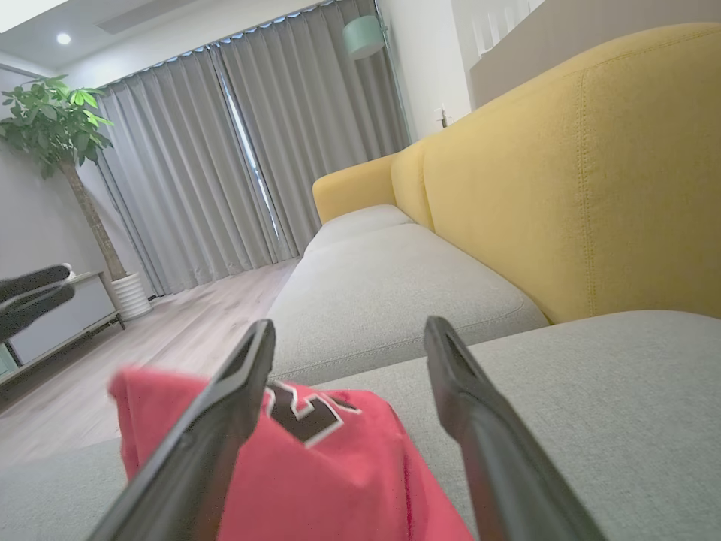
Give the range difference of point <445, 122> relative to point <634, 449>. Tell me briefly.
Point <445, 122> is 1.95m farther back.
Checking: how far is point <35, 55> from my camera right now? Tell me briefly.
That's 3.01m.
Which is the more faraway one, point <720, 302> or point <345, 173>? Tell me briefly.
The farther one is point <345, 173>.
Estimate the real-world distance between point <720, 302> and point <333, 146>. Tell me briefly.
Straight line: 3.32m.
